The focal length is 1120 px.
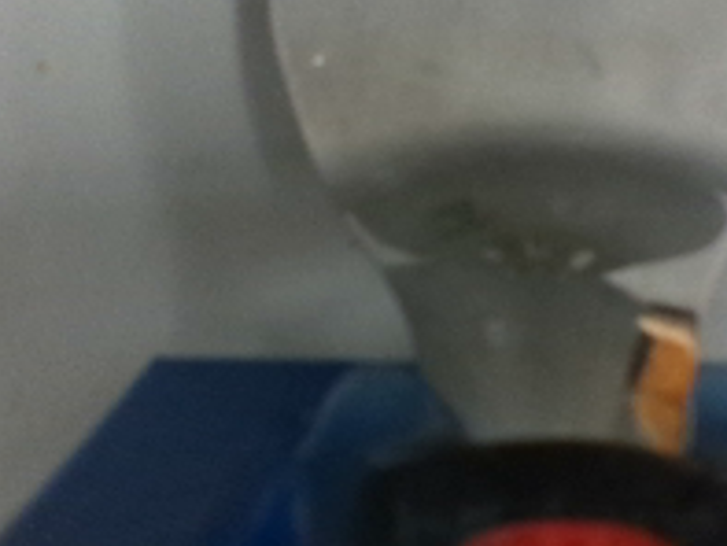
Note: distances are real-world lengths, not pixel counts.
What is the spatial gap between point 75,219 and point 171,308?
0.01 m

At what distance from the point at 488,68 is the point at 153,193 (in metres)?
0.03

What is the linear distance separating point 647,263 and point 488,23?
23 mm

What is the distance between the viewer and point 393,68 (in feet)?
0.29

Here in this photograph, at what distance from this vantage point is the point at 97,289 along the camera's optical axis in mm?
98

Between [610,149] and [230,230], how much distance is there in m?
0.03

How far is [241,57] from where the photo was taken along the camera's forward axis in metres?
0.10

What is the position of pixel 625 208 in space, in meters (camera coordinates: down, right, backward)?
(-0.005, 0.021, -0.088)

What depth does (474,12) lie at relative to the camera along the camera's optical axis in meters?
0.09

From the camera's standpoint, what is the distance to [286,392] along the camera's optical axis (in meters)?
0.09

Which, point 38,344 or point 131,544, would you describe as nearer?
point 131,544

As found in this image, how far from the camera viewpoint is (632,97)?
3.45 inches

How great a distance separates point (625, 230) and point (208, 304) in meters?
0.04

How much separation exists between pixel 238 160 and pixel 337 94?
0.039 feet

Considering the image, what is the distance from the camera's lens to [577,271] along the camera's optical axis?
8.7 centimetres

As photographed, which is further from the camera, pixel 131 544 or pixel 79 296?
pixel 79 296

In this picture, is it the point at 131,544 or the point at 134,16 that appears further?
the point at 134,16

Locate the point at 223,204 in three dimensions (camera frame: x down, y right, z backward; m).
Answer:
(-0.006, -0.012, -0.097)

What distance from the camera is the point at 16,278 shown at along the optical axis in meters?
0.10

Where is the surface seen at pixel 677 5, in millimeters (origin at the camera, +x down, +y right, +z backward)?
(-21, 25, -87)

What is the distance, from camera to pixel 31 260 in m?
0.10
